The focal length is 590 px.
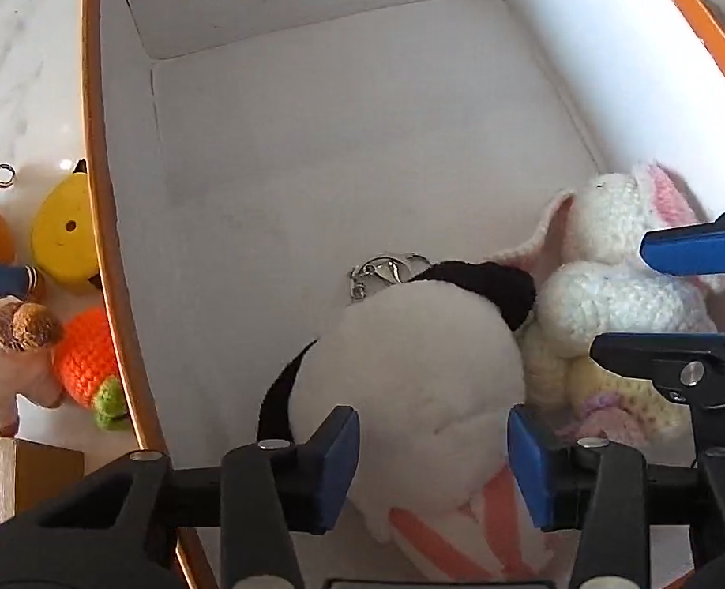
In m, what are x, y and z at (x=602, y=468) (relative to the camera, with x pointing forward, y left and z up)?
(0.090, -0.040, -0.030)

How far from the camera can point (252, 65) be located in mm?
292

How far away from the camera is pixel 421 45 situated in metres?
0.300

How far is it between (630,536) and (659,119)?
219 millimetres

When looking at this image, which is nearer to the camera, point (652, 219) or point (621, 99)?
point (652, 219)

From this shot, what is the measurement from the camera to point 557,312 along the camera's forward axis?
0.193 meters

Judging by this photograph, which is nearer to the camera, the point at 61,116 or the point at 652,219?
the point at 652,219

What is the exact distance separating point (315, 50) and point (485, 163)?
0.111m

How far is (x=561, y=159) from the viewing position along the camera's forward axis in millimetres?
281

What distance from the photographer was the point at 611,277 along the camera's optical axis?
18.8 centimetres

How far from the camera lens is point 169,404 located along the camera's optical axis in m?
0.158

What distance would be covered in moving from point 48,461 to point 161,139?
16.2 centimetres

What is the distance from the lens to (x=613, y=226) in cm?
21.1

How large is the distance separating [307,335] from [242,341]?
2.8 cm

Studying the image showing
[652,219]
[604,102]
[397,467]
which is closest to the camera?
[397,467]

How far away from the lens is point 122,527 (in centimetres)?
7.3

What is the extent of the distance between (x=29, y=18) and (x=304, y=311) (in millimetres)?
278

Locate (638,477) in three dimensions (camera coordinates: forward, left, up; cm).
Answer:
(8.4, -4.4, -3.0)

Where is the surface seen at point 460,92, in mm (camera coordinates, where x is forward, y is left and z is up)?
(291, -50, 105)

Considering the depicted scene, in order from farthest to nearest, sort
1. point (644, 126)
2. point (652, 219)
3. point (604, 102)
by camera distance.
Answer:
point (604, 102) > point (644, 126) > point (652, 219)

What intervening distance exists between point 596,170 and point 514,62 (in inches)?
3.03

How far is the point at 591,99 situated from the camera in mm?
274

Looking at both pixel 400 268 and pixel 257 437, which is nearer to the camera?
pixel 257 437
